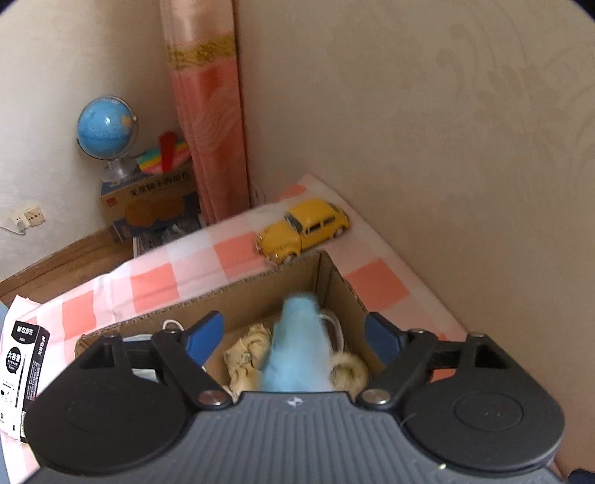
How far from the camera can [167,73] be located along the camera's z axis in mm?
756

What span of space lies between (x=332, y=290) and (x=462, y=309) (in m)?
0.148

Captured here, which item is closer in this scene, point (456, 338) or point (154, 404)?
point (154, 404)

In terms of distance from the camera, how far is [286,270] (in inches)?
8.84

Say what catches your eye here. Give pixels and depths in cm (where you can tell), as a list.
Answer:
- crumpled beige cloth (247, 350): 21.5 cm
- blue face mask (298, 346): 18.4 cm
- pale fuzzy ring (350, 374)

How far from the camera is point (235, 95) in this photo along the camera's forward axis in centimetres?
58.7

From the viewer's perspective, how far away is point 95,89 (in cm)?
64.2

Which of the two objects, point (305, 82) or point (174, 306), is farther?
point (305, 82)

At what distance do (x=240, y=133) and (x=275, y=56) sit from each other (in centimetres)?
29.2

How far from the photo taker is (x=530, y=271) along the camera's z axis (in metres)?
0.165

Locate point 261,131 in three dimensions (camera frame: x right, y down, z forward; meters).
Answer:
(-0.073, -0.266, 0.579)

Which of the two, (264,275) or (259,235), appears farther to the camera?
(259,235)

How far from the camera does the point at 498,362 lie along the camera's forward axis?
6.9 centimetres

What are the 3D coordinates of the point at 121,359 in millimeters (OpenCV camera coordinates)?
(-56, 35, 72)

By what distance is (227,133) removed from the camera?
2.103 feet

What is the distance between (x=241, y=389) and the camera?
194 millimetres

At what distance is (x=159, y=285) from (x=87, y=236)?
3.373 feet

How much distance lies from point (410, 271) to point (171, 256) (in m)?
0.286
